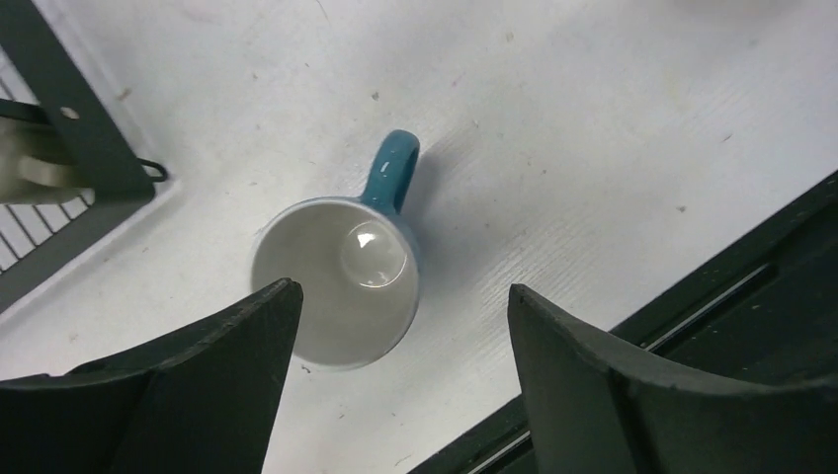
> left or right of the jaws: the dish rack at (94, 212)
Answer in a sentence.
From the hand's current position, the dish rack at (94, 212) is to the left.
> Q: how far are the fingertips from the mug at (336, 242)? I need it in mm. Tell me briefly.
The mug at (336, 242) sits 148 mm from the gripper's fingertips.
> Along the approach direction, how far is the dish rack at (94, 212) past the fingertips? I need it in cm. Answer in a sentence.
Ignoring sideways offset, the dish rack at (94, 212) is ahead of the fingertips along the gripper's axis by 9.0 cm.
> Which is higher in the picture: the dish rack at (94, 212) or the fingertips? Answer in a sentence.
The dish rack at (94, 212) is higher in the picture.
